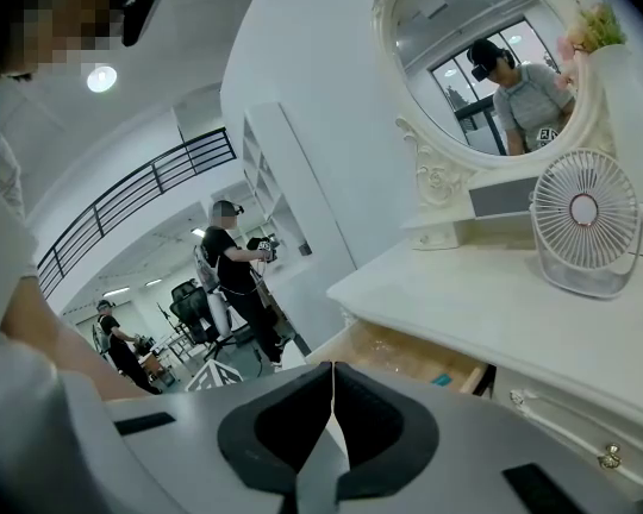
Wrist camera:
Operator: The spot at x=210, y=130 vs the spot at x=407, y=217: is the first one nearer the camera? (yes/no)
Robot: no
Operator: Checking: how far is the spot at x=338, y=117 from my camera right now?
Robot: 28.3 in
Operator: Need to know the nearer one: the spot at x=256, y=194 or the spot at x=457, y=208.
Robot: the spot at x=457, y=208
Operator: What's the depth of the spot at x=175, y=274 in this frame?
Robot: 148.5 in
